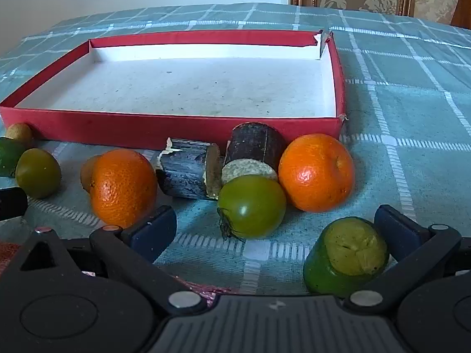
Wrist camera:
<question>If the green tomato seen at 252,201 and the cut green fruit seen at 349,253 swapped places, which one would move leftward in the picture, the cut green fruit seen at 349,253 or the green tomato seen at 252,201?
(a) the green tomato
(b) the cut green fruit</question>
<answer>b</answer>
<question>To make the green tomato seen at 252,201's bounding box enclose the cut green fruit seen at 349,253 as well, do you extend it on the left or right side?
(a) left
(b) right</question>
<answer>b</answer>
